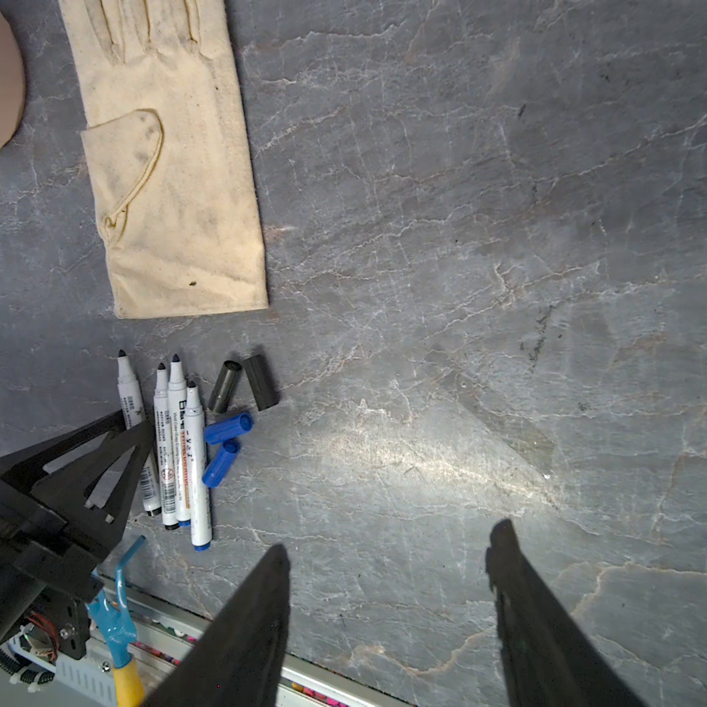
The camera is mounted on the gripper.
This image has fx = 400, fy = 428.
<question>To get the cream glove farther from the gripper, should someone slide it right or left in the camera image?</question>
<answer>Left</answer>
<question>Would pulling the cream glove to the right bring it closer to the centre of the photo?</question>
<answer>Yes</answer>
